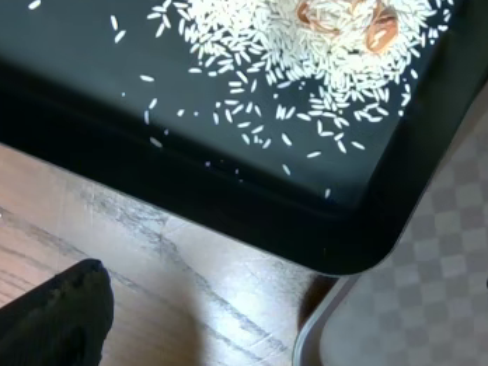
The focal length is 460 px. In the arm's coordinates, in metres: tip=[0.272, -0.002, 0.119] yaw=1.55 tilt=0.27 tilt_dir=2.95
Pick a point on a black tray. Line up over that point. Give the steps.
Black tray: pixel (16, 72)
Spot straight below the gripper: (284, 143)
Error right in the picture ~ -0.124 m
Error up in the picture ~ 0.033 m
Picture right, in the arm's axes = (cos(yaw), sin(yaw)) = (cos(1.55), sin(1.55)) = (0.021, 1.000)
Picture up, in the arm's axes = (-sin(yaw), cos(yaw)) = (-1.000, 0.021)
Move = error right * picture right + error up * picture up = -0.124 * (0.021, 1.000) + 0.033 * (-1.000, 0.021) = (-0.036, -0.123) m
New position = tip + move = (0.272, -0.002) + (-0.036, -0.123) = (0.236, -0.125) m
Length of the move = sqrt((-0.036)**2 + (-0.123)**2) = 0.128 m
Lined up to begin with (within 0.02 m)? 0.128 >= 0.02, so no
